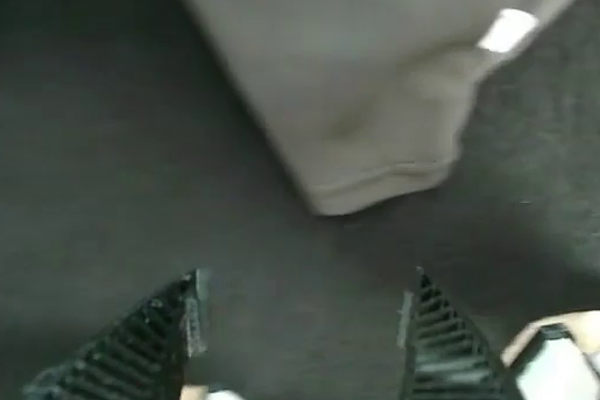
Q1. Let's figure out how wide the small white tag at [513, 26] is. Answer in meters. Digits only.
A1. 0.013

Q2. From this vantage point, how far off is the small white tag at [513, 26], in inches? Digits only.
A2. 7.9

